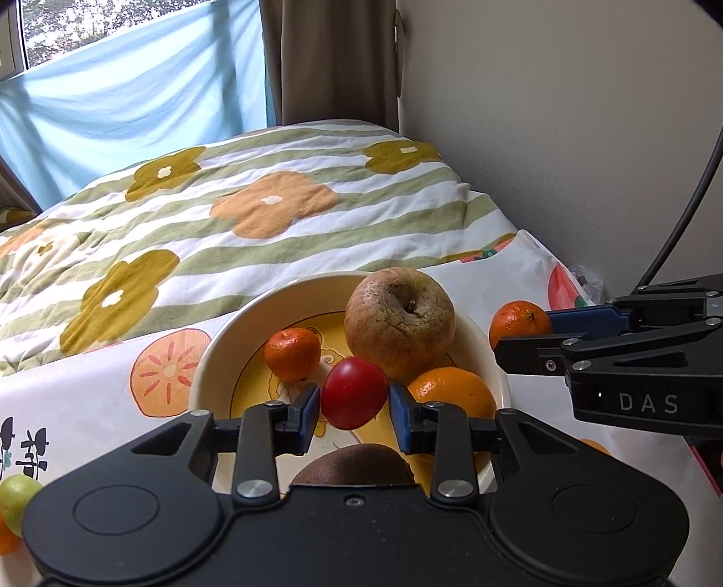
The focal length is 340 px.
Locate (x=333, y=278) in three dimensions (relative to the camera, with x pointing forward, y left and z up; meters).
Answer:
(0.259, 0.021, 0.011)

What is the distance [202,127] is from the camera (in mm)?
1196

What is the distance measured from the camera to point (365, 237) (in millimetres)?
643

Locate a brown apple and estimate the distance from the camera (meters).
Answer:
(400, 319), 0.190 meters

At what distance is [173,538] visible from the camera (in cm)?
3.9

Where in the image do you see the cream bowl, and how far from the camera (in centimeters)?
[210,362], 20.4 centimeters

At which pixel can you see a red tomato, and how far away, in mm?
(354, 392), 136 mm

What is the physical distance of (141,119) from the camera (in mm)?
1041

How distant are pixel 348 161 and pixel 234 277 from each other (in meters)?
0.494

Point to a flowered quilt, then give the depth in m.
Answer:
(269, 203), 0.730 m

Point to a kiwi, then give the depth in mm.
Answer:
(354, 462), 154 mm

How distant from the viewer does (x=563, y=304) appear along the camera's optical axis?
266 mm

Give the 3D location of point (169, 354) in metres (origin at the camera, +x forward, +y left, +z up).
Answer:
(0.245, 0.158, -0.049)

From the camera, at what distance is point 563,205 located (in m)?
0.703

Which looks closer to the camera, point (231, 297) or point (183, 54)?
point (231, 297)

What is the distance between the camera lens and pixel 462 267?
0.322 meters

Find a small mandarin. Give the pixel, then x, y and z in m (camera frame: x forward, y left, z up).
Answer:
[291, 354], at (0.209, 0.044, -0.038)

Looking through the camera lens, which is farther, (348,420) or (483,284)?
(483,284)

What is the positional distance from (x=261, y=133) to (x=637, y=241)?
1106mm

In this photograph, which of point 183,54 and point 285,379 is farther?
point 183,54

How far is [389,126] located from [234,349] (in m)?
1.311

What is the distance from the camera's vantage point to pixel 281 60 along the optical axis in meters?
1.028

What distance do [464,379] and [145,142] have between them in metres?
1.504
